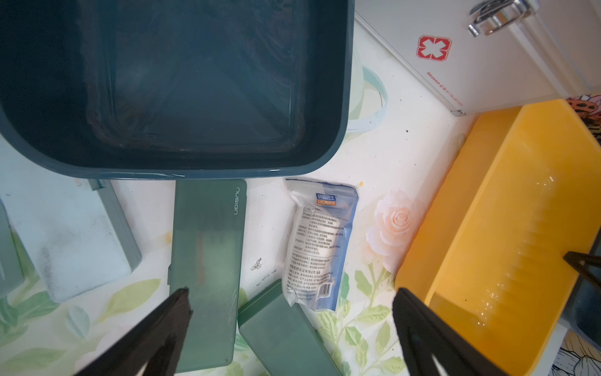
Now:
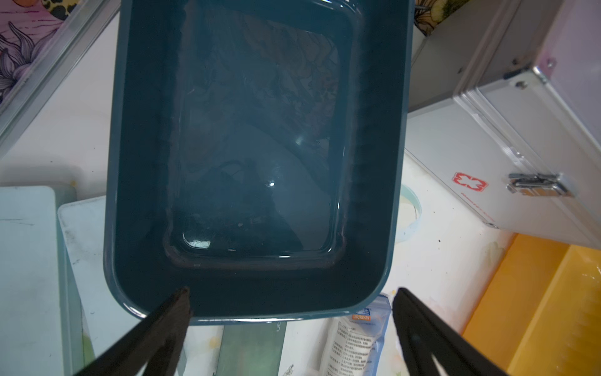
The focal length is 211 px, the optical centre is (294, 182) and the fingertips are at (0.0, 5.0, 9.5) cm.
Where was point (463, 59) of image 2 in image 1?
out of view
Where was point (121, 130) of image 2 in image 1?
out of view
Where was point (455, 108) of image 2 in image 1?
out of view
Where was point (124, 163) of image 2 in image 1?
out of view
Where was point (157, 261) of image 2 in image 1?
[74, 124]
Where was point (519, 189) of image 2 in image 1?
[481, 24]
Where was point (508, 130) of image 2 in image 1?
out of view
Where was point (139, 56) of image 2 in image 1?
out of view
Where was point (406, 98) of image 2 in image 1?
out of view
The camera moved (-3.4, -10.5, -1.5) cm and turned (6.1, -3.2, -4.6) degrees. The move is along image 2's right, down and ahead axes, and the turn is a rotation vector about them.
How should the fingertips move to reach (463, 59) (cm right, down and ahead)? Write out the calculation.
Match in image 1: out of view, so can't triangulate
Estimated depth ≈ 19.2 cm
Right of the camera ≈ 15.5 cm
Down from the camera ≈ -10.5 cm
Offset = (right, down, depth) − fingertips = (15.5, -10.5, 19.2) − (0.0, 5.0, 9.5) = (15.5, -15.5, 9.7) cm
Between the fingers? no
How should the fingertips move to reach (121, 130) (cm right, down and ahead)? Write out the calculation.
Match in image 1: out of view, so can't triangulate
Estimated depth ≈ 16.0 cm
Right of the camera ≈ -13.1 cm
Down from the camera ≈ -3.6 cm
Offset = (right, down, depth) − fingertips = (-13.1, -3.6, 16.0) − (0.0, 5.0, 9.5) = (-13.1, -8.6, 6.5) cm
Between the fingers? no
